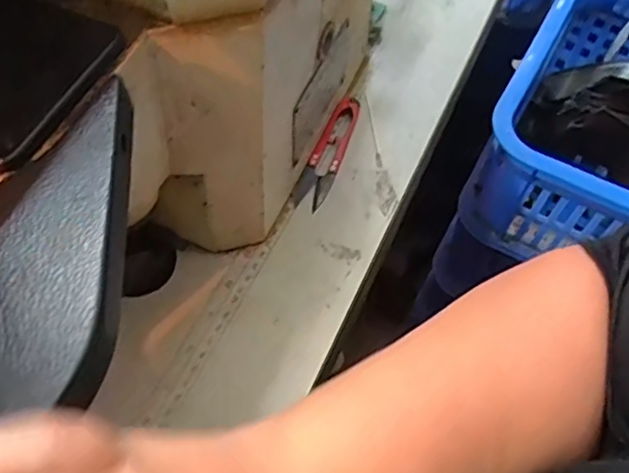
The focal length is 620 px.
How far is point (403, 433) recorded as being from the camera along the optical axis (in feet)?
0.738

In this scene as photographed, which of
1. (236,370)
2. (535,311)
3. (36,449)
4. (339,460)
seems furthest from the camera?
(236,370)

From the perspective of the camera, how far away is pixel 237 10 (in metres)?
0.272

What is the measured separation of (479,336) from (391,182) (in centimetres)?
21.0

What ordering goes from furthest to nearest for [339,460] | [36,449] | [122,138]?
1. [122,138]
2. [339,460]
3. [36,449]

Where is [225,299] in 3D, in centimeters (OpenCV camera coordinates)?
(-5.9, 4.2, 40.8)

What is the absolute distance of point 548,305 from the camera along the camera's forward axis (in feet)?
0.908

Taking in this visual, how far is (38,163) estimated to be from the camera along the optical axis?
0.232 metres

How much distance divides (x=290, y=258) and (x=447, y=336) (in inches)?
7.05

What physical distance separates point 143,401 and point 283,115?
0.631ft

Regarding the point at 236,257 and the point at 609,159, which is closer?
the point at 236,257

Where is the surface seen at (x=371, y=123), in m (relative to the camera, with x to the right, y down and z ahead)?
(0.045, -0.088, 0.484)

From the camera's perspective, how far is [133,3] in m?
0.268

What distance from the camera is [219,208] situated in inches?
15.13

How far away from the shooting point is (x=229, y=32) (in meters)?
0.280

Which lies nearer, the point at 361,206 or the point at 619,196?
the point at 361,206

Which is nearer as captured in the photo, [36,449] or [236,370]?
[36,449]

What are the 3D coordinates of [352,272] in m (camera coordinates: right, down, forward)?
(0.026, 0.025, 0.421)

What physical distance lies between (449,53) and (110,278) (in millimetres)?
397

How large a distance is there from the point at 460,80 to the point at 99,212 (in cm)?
37.6

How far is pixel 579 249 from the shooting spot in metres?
0.302

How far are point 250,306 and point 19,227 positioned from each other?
0.667 ft

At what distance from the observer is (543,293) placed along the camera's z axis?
11.09 inches
